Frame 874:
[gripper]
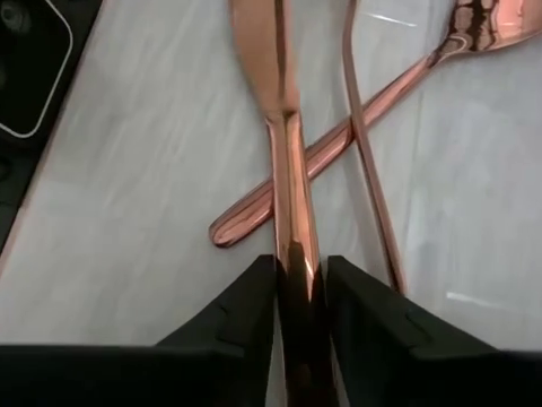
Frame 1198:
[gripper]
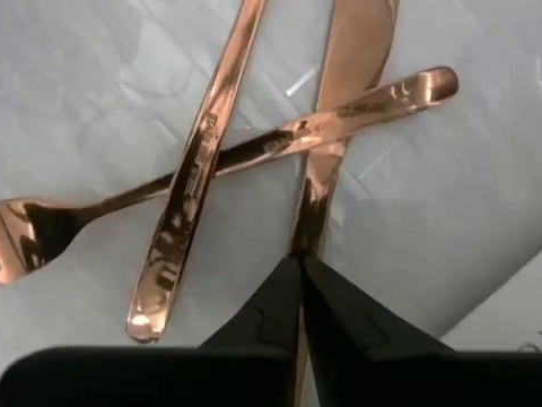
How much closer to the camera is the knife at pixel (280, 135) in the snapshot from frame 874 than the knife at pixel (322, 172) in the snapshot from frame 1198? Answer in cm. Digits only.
2.4
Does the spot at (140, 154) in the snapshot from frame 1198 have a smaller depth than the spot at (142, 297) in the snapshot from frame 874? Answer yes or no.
No.
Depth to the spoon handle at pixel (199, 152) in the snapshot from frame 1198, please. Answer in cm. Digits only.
11.0
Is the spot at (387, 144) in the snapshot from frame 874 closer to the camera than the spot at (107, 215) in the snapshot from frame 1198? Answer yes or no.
Yes.
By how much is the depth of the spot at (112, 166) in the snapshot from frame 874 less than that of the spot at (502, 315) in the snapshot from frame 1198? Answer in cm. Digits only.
2.2
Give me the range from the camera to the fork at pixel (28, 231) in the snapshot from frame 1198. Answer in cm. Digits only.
10.6
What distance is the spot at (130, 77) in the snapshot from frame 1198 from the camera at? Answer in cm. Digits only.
11.5
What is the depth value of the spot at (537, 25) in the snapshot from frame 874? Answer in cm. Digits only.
10.5
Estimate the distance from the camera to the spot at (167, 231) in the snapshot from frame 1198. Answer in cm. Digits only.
11.0
